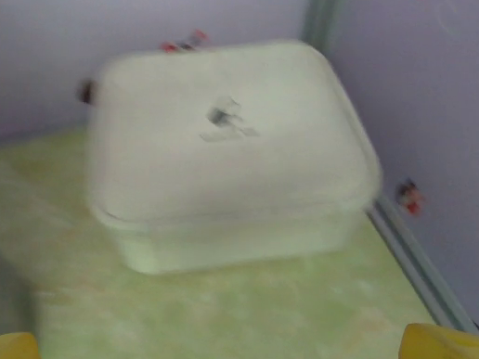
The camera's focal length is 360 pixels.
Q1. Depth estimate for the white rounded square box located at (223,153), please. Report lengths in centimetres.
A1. 32.8

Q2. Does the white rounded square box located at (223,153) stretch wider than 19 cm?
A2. yes

